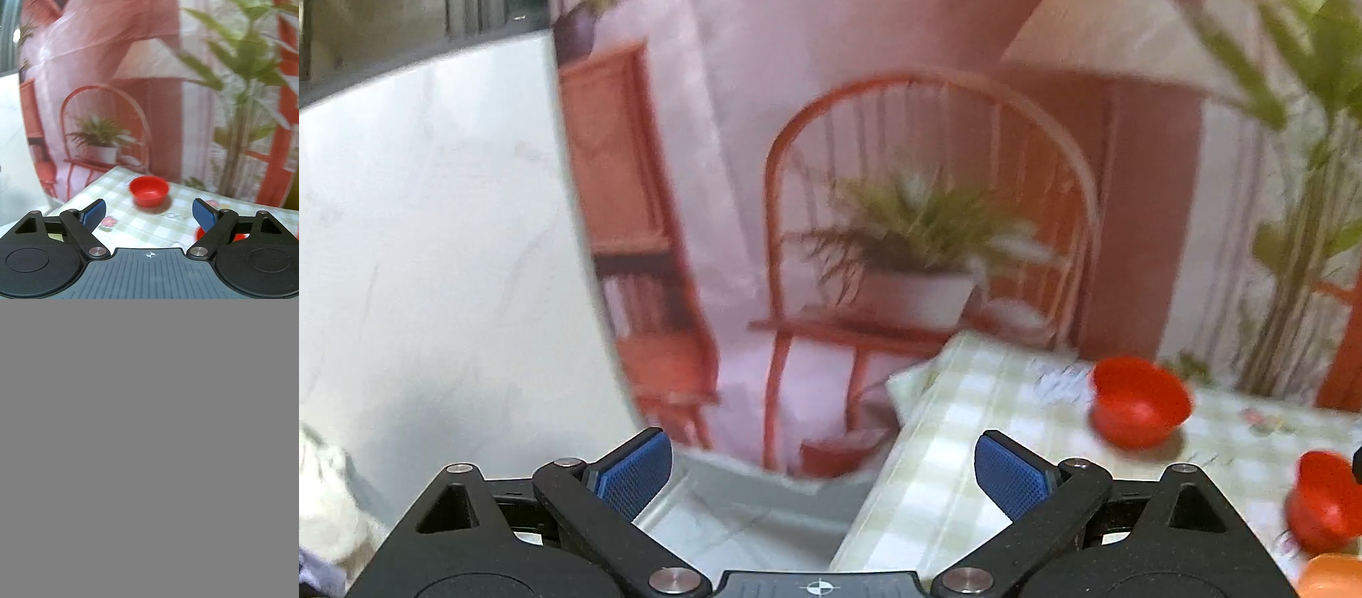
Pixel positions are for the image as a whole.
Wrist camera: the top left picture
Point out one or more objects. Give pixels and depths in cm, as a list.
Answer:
- checked tablecloth (134, 225): 39.4 cm
- red bowl (149, 190): 50.9 cm
- printed backdrop (134, 81): 49.8 cm

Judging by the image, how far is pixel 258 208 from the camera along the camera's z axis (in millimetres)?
412

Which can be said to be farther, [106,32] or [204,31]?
[106,32]

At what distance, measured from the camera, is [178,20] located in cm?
37.7

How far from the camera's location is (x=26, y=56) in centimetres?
63.3

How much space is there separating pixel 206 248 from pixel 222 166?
0.49 meters

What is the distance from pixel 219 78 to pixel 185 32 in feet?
0.52

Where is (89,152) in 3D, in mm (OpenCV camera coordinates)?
(-256, 9, 697)

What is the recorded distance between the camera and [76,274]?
0.04 m

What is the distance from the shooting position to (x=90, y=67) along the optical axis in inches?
20.99

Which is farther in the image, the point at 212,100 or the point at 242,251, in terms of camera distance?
the point at 212,100

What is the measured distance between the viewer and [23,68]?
2.191ft

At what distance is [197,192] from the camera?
51.9cm

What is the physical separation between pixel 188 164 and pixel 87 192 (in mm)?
348

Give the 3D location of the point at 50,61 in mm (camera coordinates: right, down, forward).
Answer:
(-424, -387, 586)

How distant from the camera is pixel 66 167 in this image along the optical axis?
0.77 m

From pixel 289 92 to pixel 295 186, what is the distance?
30.1cm

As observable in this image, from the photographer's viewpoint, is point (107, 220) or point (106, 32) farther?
point (106, 32)
